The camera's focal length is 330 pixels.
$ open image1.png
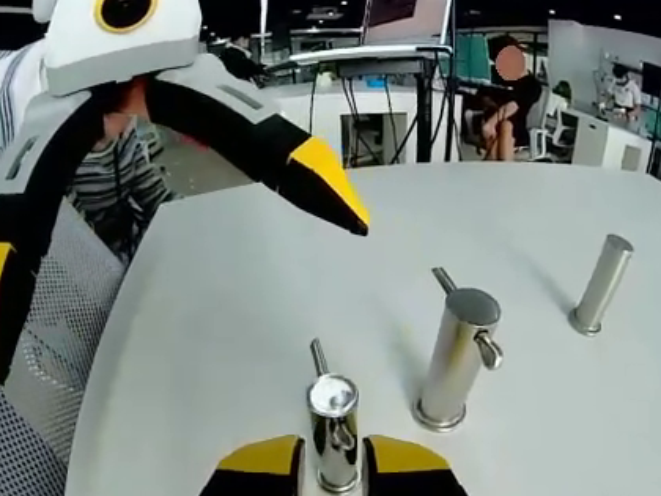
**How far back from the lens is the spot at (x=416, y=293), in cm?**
Approximately 21.0 centimeters.

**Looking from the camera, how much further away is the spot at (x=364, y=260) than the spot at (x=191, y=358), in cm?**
My estimate is 7.6 centimeters.

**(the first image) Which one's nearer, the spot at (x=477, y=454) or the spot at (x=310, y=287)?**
The spot at (x=477, y=454) sits closer.

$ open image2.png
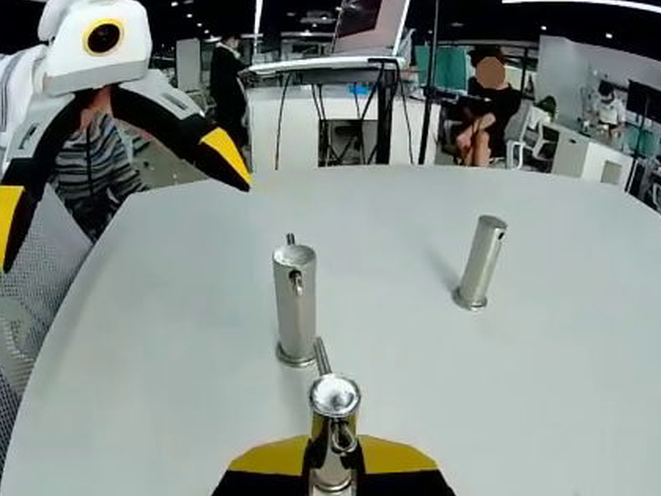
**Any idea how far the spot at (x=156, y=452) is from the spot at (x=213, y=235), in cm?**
About 21.8 centimeters.

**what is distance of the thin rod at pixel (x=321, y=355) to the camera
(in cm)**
That's 17.5 centimeters.

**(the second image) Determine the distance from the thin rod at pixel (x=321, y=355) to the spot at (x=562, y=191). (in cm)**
The distance is about 59.2 centimeters.

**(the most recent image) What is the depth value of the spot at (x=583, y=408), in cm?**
13.9 centimeters or so.

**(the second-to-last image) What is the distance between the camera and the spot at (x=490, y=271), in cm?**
Roughly 22.8 centimeters from the viewpoint.

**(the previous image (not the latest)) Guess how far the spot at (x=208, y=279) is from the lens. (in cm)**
Close to 23.6 centimeters.

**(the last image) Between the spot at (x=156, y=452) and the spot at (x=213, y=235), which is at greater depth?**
It's the spot at (x=213, y=235).

